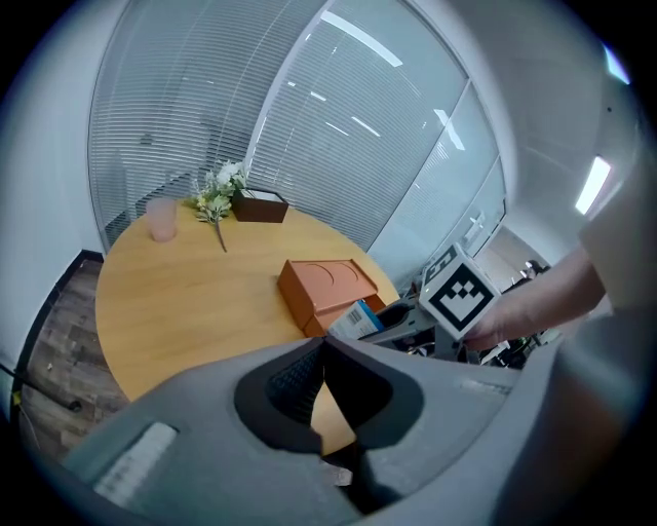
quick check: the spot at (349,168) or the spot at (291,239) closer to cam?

spot at (291,239)

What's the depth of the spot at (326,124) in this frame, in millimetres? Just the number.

675

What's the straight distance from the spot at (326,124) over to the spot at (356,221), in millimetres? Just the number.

685

